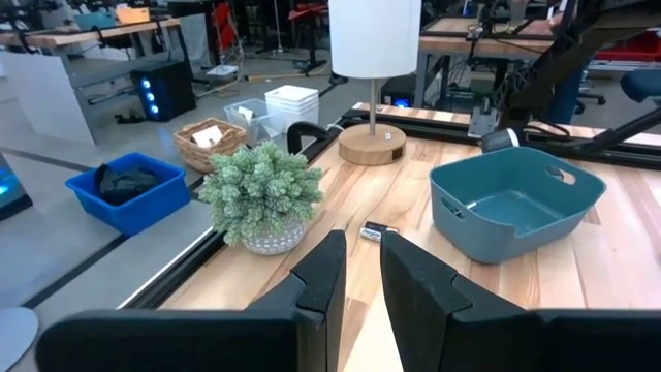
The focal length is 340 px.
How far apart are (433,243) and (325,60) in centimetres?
488.2

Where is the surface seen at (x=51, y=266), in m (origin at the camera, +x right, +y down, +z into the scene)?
(-1.445, 0.393, 1.690)

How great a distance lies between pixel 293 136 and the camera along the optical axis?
750 mm

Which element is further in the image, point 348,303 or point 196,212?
point 196,212

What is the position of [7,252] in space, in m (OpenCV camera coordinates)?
(-1.762, 0.343, 1.790)

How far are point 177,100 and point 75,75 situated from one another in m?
0.831

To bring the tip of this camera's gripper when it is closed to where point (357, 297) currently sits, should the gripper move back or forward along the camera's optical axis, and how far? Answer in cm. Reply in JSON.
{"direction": "forward", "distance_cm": 27.9}

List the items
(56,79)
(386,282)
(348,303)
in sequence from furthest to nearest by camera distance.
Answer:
(56,79), (348,303), (386,282)

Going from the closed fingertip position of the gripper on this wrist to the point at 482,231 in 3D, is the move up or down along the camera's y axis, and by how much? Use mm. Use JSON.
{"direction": "down", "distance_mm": 31}

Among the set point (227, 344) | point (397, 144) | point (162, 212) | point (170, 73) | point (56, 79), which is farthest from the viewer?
point (170, 73)

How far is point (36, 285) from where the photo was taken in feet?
5.160

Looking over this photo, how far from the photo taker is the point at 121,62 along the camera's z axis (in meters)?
3.369

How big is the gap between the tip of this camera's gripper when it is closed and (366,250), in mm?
351

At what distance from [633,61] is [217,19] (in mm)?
4740

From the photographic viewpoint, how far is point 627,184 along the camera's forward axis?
0.558m

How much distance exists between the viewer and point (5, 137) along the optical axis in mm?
3169

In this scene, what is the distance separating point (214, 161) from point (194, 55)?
13.810 feet

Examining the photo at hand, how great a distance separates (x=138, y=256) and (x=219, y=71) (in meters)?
3.157

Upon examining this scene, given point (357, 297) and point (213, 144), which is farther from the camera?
point (213, 144)

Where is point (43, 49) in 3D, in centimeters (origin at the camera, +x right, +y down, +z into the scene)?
(-245.6, -118.6, 280.4)

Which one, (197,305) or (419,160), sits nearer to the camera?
(197,305)

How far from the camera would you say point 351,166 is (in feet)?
2.143

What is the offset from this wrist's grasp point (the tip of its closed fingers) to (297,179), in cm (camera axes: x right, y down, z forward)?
(-5.4, -3.1, 30.6)

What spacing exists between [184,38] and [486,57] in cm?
338.2

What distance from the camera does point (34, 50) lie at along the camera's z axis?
2836 millimetres

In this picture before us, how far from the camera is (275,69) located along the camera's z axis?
4681mm

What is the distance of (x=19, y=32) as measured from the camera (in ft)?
9.280
